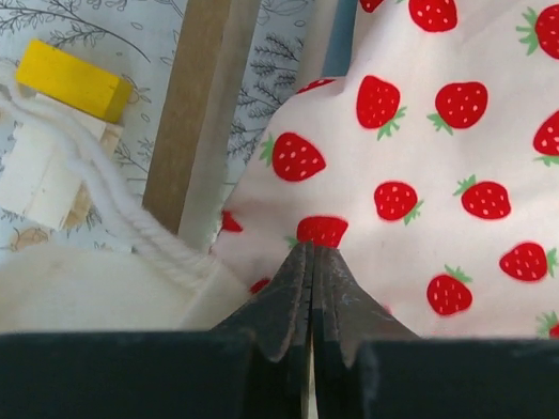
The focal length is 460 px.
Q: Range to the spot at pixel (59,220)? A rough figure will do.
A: The spot at pixel (59,220) sits 26 centimeters from the camera.
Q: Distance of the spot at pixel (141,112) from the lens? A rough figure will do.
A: Seen from the camera, the spot at pixel (141,112) lies at a depth of 28 centimeters.
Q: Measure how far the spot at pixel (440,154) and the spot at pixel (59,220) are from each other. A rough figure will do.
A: The segment joining the spot at pixel (440,154) and the spot at pixel (59,220) has a length of 20 centimeters.
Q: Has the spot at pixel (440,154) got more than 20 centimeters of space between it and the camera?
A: no
